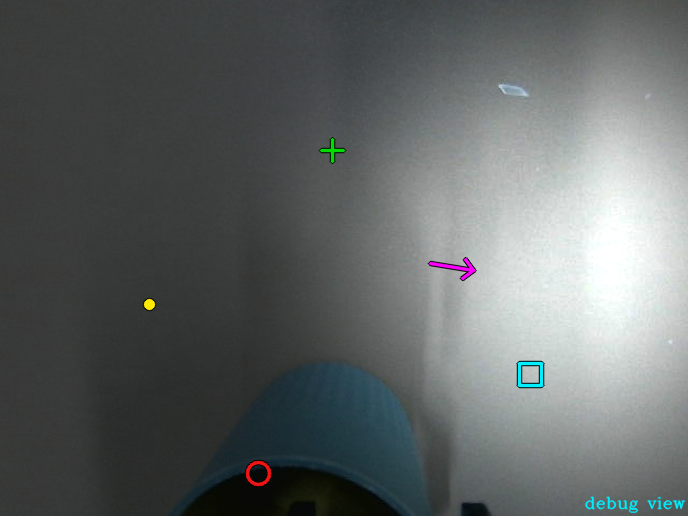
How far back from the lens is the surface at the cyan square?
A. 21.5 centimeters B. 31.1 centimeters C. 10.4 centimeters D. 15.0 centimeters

A.

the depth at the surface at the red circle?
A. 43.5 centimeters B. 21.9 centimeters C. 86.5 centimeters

B.

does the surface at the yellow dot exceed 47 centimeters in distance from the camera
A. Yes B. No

B.

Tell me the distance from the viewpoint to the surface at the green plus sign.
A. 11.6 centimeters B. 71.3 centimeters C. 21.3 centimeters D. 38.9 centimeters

C.

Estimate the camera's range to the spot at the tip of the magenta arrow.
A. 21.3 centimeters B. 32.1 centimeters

A.

